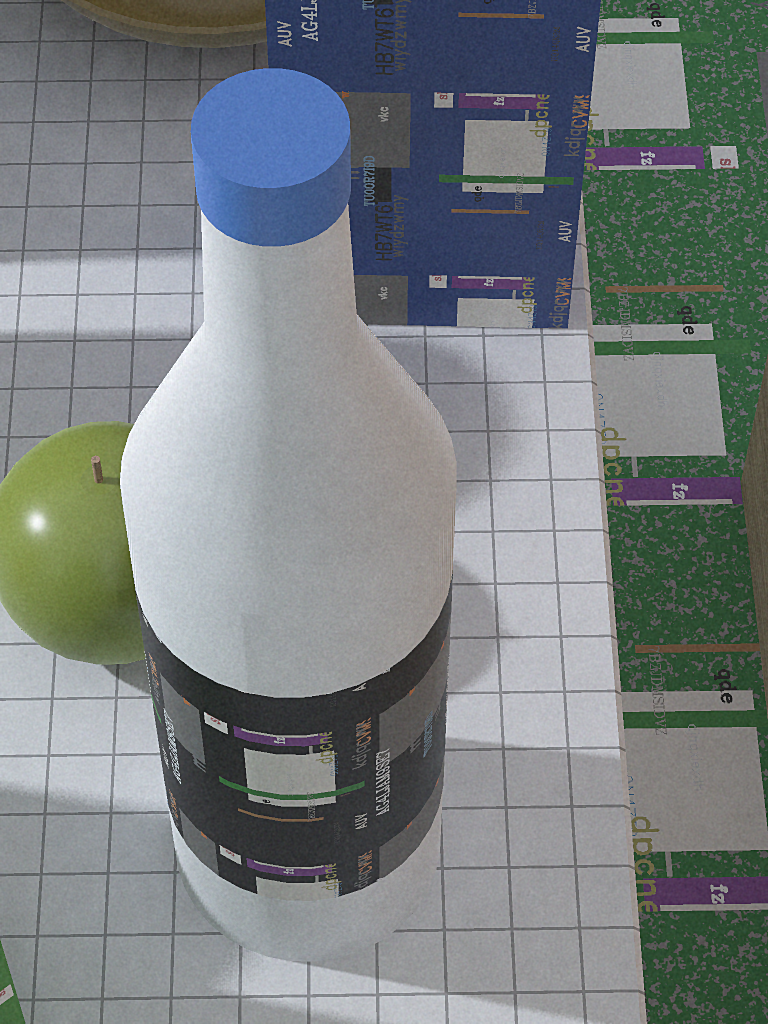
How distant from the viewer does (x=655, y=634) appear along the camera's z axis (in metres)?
1.729

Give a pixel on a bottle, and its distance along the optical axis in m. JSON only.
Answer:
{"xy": [292, 554], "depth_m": 0.546}

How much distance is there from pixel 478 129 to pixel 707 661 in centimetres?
100.7

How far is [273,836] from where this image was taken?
0.646 metres

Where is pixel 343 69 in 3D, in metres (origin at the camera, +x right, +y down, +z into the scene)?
(-0.012, -0.127, 0.732)

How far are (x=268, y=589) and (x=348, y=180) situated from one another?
10.4 cm

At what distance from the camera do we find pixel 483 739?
749 mm

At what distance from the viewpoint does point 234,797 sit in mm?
634

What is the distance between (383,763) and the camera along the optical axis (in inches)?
24.63

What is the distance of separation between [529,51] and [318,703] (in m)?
0.229

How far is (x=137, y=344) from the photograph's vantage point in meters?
0.828

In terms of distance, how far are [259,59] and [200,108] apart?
1.390 ft

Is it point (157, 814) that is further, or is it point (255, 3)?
point (255, 3)

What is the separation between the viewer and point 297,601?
55.3 centimetres

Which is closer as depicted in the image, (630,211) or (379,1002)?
(379,1002)

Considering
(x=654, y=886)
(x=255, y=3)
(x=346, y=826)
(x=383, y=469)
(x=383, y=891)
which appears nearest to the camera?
(x=383, y=469)

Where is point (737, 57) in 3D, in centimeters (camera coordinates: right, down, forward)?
(28.0, -36.0, 202.2)

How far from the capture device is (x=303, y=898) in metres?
0.675
